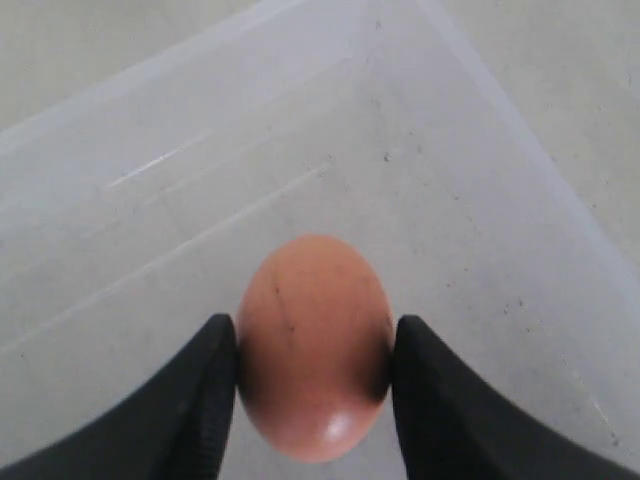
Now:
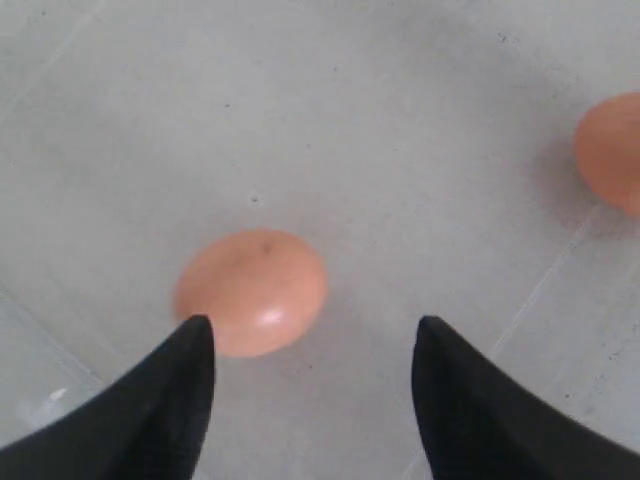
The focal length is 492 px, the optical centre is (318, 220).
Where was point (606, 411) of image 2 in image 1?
out of view
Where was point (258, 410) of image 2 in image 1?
out of view
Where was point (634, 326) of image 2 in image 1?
out of view
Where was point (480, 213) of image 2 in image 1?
out of view
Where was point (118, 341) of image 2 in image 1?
out of view
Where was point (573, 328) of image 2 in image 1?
out of view
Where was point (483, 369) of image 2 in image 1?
on the gripper
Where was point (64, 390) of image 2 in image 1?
out of view
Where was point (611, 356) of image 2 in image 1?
out of view
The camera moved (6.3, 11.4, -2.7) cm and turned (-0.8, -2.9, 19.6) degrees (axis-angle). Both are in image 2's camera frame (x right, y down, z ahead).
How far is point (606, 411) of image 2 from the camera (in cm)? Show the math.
Same point in image 1: out of view, so can't triangulate
Estimated depth ~ 18.8 cm
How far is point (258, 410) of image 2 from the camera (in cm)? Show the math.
Same point in image 1: out of view, so can't triangulate
Estimated depth ~ 19.5 cm
